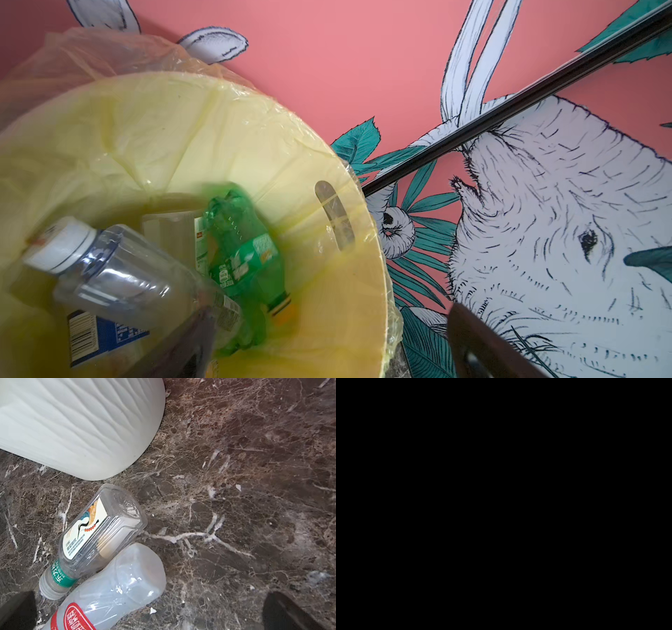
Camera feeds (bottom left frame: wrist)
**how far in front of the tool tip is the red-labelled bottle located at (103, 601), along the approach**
The red-labelled bottle located at (103, 601) is 9.1 centimetres ahead.

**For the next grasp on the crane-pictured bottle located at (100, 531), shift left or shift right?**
Going by the photo, left.

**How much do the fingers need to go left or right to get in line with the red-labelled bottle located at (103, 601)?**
Roughly 4.3 centimetres left for the red-labelled bottle located at (103, 601).

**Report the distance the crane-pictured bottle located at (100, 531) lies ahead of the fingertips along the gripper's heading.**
Roughly 13.6 centimetres ahead of the tips.

